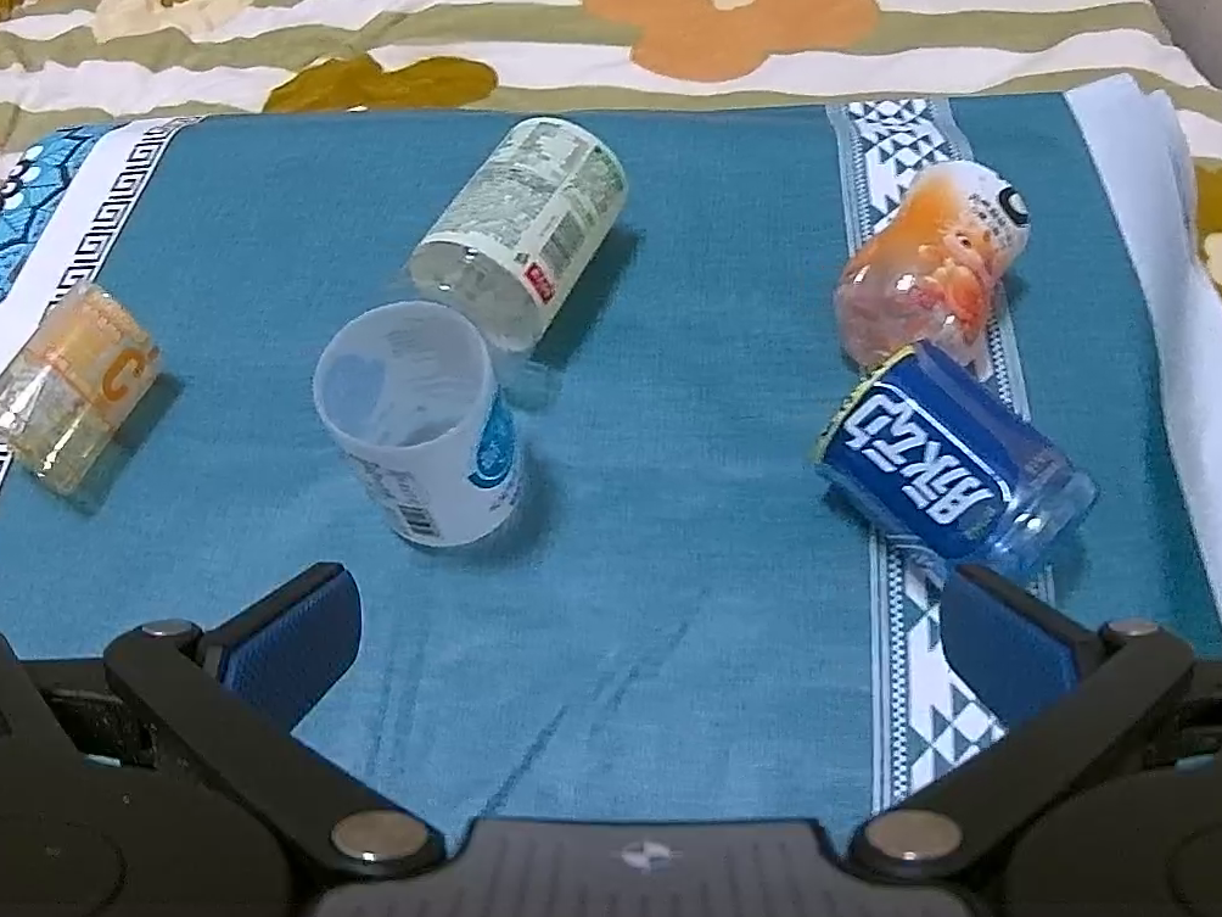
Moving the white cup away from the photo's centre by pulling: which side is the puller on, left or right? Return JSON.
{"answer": "left"}
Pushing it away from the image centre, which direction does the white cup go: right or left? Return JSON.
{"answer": "left"}
